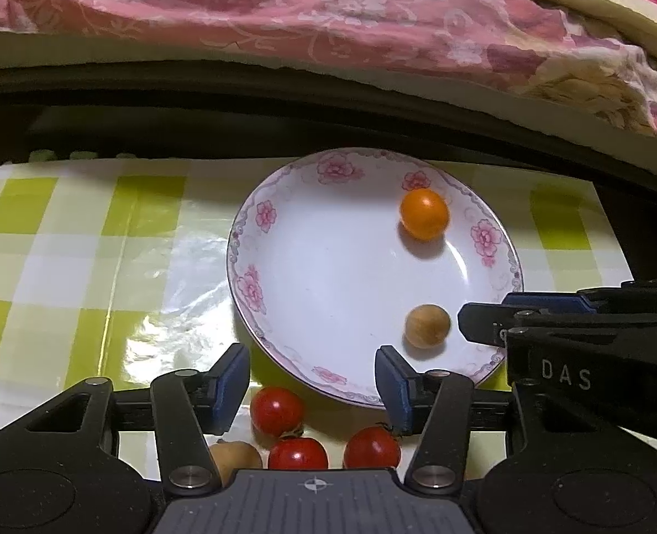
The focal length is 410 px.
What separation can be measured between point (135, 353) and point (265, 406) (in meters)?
0.084

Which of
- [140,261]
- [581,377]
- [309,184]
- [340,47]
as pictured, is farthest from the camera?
[309,184]

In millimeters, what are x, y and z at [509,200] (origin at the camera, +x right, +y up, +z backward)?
(148, 53, -314)

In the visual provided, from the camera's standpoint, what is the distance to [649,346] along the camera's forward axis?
7.4 cm

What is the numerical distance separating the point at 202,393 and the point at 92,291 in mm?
170

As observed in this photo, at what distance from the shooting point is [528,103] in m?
0.264

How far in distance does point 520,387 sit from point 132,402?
0.319 feet

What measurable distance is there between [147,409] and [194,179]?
0.228m

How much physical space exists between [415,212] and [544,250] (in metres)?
0.122

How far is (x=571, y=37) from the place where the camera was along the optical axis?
245mm

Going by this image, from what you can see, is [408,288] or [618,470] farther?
[408,288]

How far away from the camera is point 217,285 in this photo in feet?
0.811

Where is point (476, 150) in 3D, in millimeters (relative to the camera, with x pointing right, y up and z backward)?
(115, 90, -299)

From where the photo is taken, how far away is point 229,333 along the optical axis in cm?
23.2

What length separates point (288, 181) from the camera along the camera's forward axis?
0.868ft

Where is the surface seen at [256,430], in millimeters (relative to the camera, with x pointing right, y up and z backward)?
(-37, -86, -203)

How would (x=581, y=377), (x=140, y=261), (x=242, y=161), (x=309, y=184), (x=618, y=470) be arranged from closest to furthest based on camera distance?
1. (x=618, y=470)
2. (x=581, y=377)
3. (x=140, y=261)
4. (x=309, y=184)
5. (x=242, y=161)

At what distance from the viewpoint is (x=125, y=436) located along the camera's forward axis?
0.186 m

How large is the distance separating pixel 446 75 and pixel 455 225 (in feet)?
0.337

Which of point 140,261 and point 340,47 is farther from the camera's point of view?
point 140,261

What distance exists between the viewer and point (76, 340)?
210mm

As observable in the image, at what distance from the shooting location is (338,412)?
0.708 feet

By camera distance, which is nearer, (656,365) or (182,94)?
(656,365)
